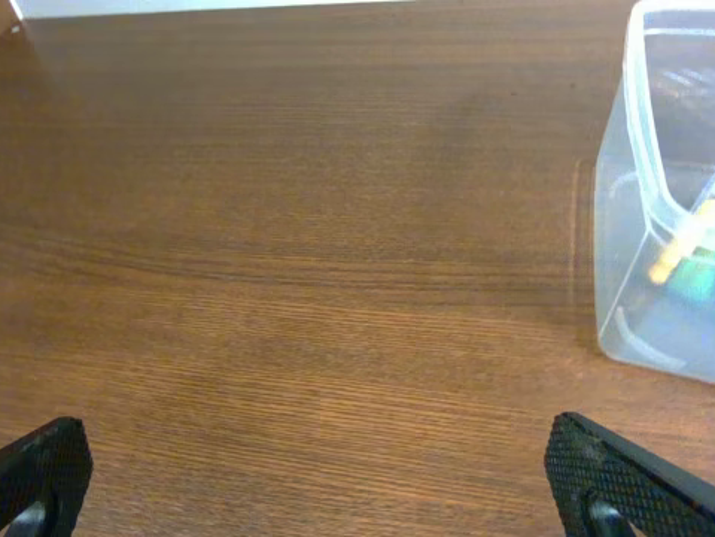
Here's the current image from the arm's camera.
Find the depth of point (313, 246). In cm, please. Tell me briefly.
In camera coordinates, point (313, 246) has a depth of 30.3 centimetres.

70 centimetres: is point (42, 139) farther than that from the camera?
No

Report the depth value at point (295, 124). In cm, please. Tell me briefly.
The camera sees point (295, 124) at a depth of 39.4 centimetres.

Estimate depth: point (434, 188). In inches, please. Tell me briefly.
Point (434, 188) sits 13.0 inches from the camera.

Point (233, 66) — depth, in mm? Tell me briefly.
The distance between the lens and point (233, 66) is 473 millimetres.

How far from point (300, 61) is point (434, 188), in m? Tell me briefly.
The straight-line distance between point (434, 188) and point (300, 61) is 0.227 metres.

